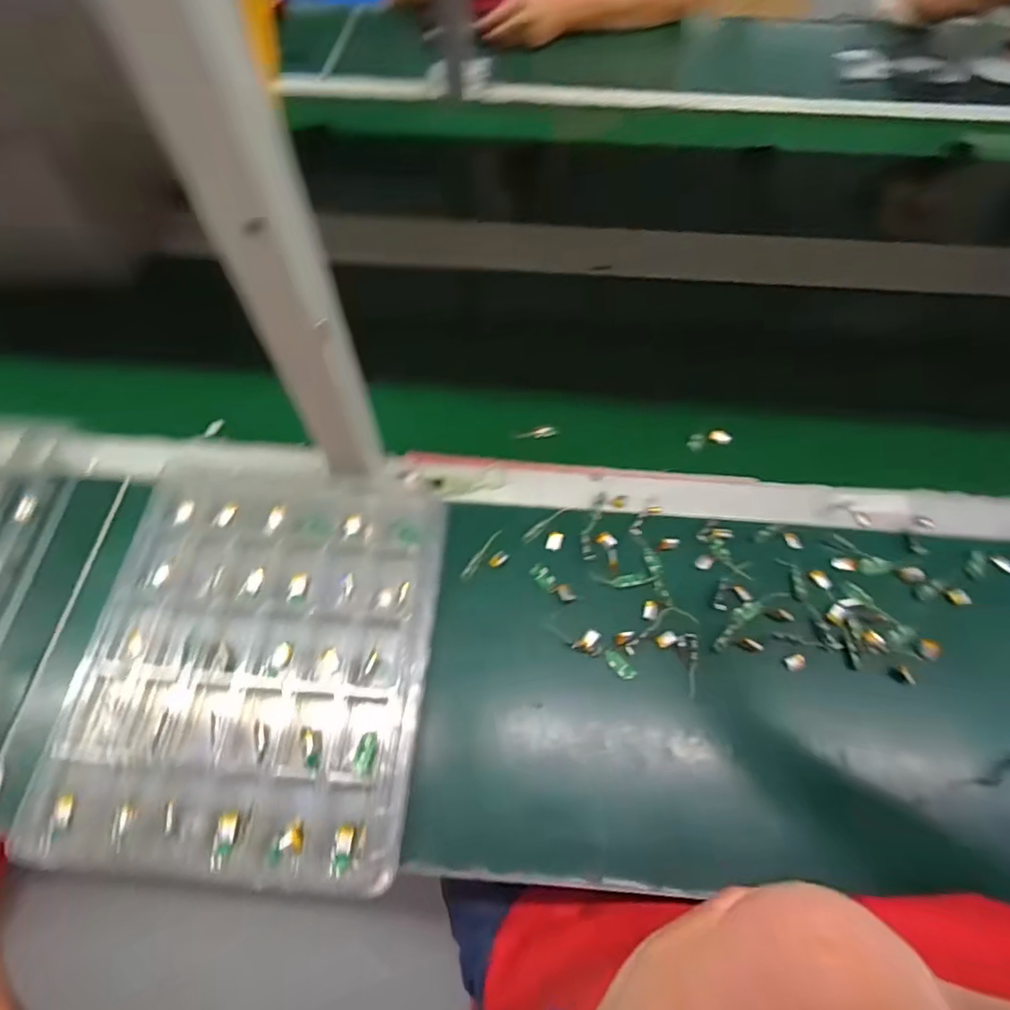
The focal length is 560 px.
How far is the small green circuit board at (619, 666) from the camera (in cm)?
46.7
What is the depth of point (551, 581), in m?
0.50
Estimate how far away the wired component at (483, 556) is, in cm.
50.9
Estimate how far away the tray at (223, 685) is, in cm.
43.8
